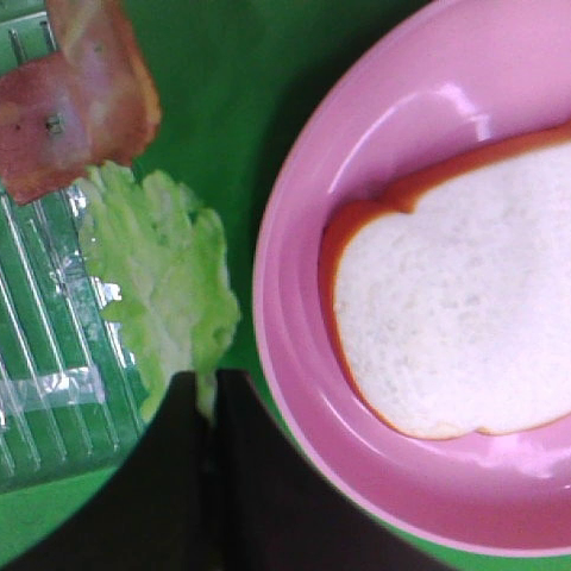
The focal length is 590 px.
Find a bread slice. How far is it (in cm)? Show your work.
Pixel: (455, 274)
Edge pixels: (453, 158), (453, 435)
Apparent span = 435 - 158 = 277 px
Physical span: about 10.0 cm
Depth = focal length * physical span / apparent span = 590 * 10.0 / 277 = 21.3 cm
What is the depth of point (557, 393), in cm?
21.0
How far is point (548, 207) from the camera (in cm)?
19.3
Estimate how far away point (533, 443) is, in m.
0.237
